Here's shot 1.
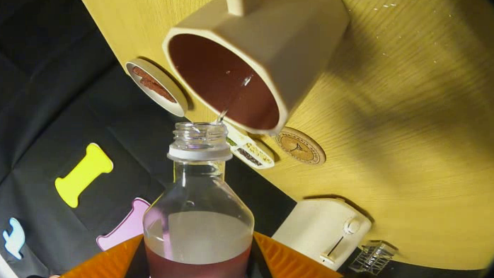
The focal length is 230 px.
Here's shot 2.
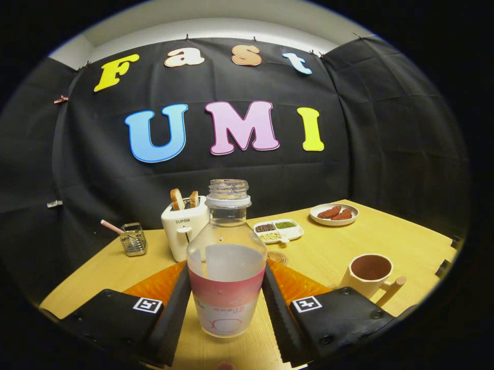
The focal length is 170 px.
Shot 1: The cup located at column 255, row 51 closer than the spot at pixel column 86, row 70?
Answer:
Yes
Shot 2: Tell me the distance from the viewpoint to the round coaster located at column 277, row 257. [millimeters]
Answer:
395 millimeters
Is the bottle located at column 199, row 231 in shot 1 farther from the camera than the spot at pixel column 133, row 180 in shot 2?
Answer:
No
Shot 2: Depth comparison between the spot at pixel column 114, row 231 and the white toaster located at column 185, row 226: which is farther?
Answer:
The spot at pixel column 114, row 231
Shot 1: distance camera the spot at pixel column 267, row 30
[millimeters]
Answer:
99 millimeters
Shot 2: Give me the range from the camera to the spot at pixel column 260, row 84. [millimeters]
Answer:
784 millimeters
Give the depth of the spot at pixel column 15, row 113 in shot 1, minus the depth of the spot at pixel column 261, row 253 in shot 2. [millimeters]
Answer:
520 millimeters
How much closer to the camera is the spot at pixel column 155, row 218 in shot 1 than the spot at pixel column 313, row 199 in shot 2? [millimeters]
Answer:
853 millimeters
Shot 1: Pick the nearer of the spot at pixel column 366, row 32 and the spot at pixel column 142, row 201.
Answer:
The spot at pixel column 366, row 32
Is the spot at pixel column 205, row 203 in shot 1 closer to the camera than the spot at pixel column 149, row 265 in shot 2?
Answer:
Yes
